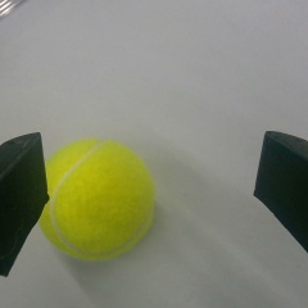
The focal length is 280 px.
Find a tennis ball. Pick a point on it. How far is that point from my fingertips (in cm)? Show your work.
Where the fingertips would meet: at (154, 170), depth ≈ 11.2 cm
Tennis ball: at (98, 198), depth ≈ 12.6 cm
Forward = object depth - fingertip depth = 12.6 - 11.2 = 1.4 cm
Right of the fingertips ≈ -2.4 cm
Down from the fingertips ≈ 1.4 cm
Straight-line distance = √(forward² + right² + down²) = √(1.4² + (-2.4)² + 1.4²) = 3.1 cm
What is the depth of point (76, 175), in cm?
13.0
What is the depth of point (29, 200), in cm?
8.4
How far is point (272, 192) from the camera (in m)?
0.090
